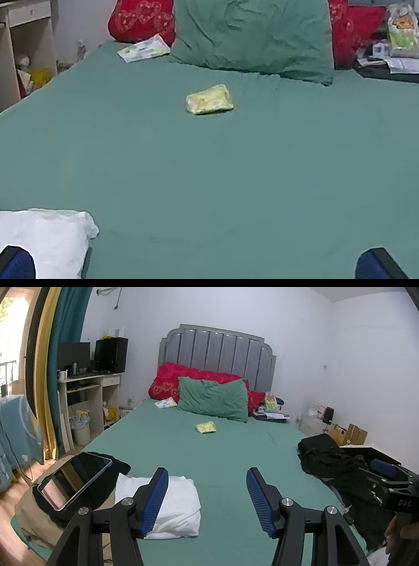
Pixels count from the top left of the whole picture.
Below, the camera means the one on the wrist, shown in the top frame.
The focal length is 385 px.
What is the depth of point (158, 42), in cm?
151.0
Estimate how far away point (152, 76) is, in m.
1.269
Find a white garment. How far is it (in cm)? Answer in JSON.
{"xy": [59, 255], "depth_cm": 46.0}
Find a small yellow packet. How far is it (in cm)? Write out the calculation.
Position in the image: (211, 99)
Opposite edges: (186, 104), (231, 96)
Size in pixels = √((231 − 186)² + (104 − 96)²) = 46 px
True size ≈ 11.8 cm
Distance from the camera = focal length × true size ÷ size in pixels = 385 × 11.8 ÷ 46 = 98.8 cm
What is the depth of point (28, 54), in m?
2.055
